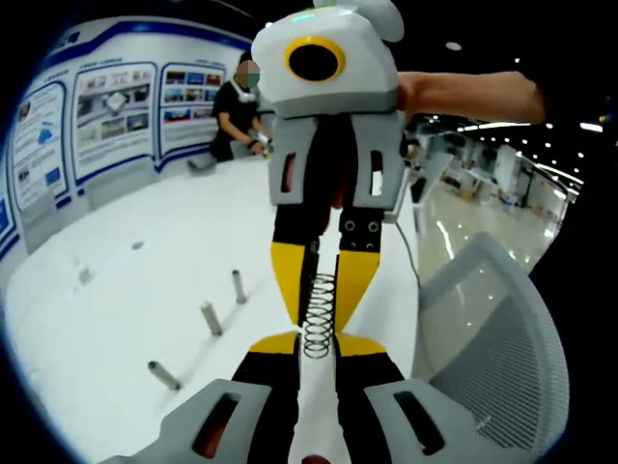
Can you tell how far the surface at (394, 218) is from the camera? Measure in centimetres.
From the viewpoint of this photo, the surface at (394, 218) is 10.1cm away.

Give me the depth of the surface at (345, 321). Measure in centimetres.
The depth of the surface at (345, 321) is 10.0cm.

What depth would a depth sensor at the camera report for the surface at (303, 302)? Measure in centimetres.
The distance from the camera to the surface at (303, 302) comes out to 10.8cm.

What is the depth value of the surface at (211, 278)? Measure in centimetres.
From the viewpoint of this photo, the surface at (211, 278) is 32.0cm away.

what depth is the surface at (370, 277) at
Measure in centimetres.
The z-distance from the camera to the surface at (370, 277) is 9.5cm.

